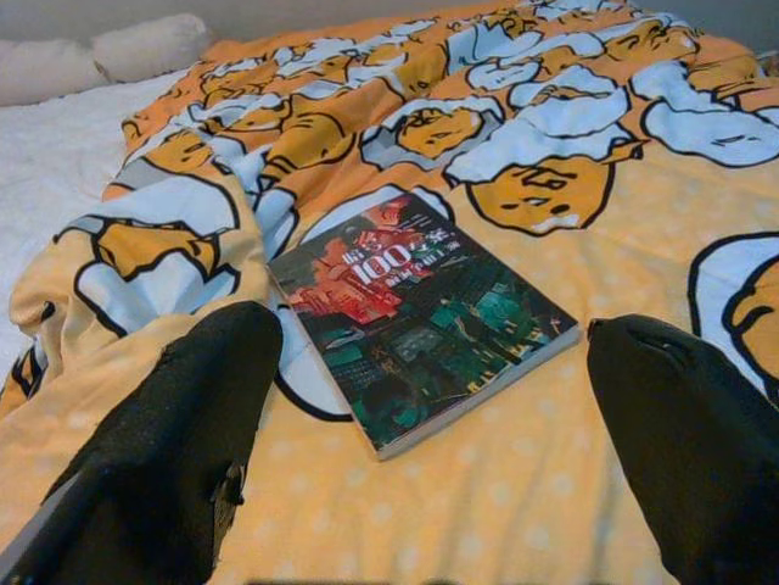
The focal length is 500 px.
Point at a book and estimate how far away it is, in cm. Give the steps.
Position in the image: (422, 326)
Opposite edges: (324, 364), (496, 258)
Size in the image = sqrt((496 - 324)^2 + (364 - 258)^2) = 202 px
True size: about 14.0 cm
Distance from the camera = focal length * true size / size in the image = 500 * 14.0 / 202 = 34.7 cm
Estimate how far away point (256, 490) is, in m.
0.263
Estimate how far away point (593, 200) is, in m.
0.399
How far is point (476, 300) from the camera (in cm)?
32.6
